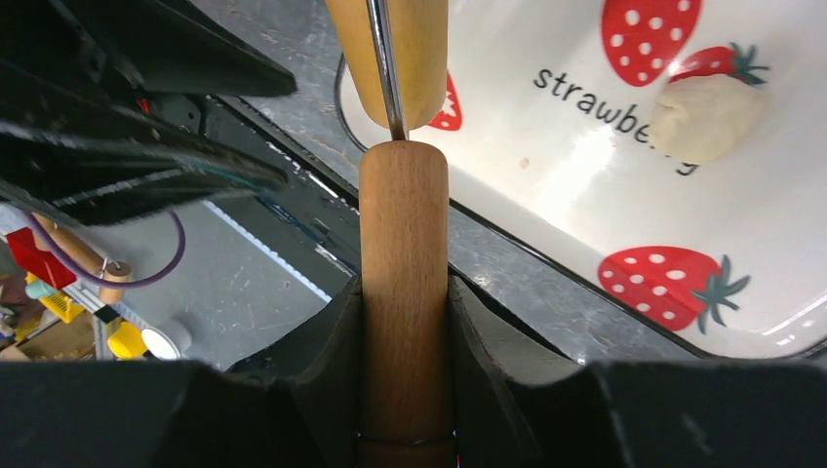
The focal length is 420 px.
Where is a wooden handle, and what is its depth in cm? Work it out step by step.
Position in the image: (406, 405)
Opposite edges: (405, 141), (407, 442)
Size in pixels = sqrt((407 - 405)**2 + (442 - 141)**2) = 301 px
Real size ~ 8.2 cm
Depth = focal length * real size / size in pixels = 420 * 8.2 / 301 = 11.4 cm
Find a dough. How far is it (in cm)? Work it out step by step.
Position in the image: (710, 107)
Opposite edges: (685, 162), (725, 75)
Size in pixels = sqrt((725 - 685)**2 + (162 - 75)**2) = 96 px
Real size ~ 4.7 cm
Depth = focal length * real size / size in pixels = 420 * 4.7 / 96 = 20.6 cm
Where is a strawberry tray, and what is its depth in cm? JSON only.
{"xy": [693, 239], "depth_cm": 26.2}
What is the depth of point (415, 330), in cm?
11.4
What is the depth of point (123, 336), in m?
0.71
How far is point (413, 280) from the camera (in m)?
0.12
